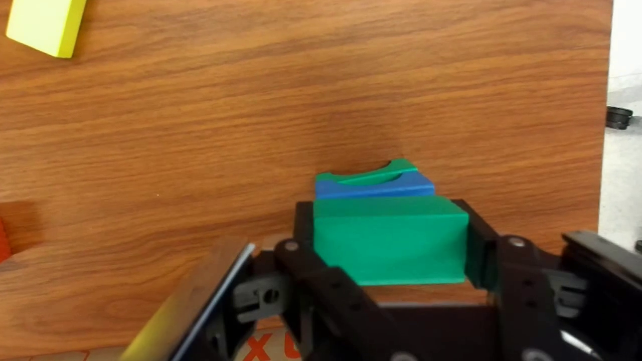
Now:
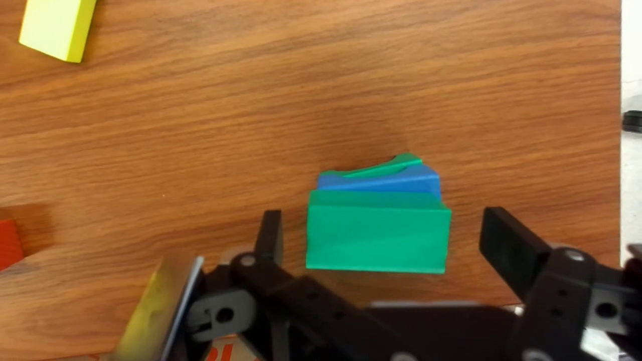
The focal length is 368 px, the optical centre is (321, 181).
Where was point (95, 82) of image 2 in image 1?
[86, 78]
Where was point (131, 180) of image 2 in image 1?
[124, 179]
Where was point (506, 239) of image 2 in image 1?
moved
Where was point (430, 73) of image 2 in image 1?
[427, 80]
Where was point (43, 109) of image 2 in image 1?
[31, 104]
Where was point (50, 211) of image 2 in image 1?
[39, 209]
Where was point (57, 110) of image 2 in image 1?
[46, 106]
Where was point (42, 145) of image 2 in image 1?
[30, 142]
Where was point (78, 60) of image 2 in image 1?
[69, 55]
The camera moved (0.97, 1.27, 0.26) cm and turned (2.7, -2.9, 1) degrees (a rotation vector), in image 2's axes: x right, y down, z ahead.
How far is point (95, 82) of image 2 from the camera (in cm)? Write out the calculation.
Same point in image 1: (86, 78)
Lens distortion: small
Corrected for the turn = (86, 78) rotated by (-2.7, 2.9, -1) degrees = (112, 103)
Shift in y = 103 - 82 = 21 px
Pixels from centre = 103 - 181 = -78 px
Depth = (focal length * move down - pixels from centre * move ahead) / shift = (368 * 1.27 - (-78) * 0.26) / 21 = (467.36 - (-20.28)) / 21 = 487.64 / 21 = 23.2 cm
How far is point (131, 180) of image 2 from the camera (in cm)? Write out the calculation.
Same point in image 1: (124, 179)
Lens distortion: small
Corrected for the turn = (124, 179) rotated by (-2.7, 2.9, -1) degrees = (147, 199)
Shift in y = 199 - 180 = 19 px
Pixels from centre = 199 - 181 = 18 px
Depth = (focal length * move down - pixels from centre * move ahead) / shift = (368 * 1.27 - 18 * 0.26) / 19 = (467.36 - 4.68) / 19 = 462.68 / 19 = 24.4 cm
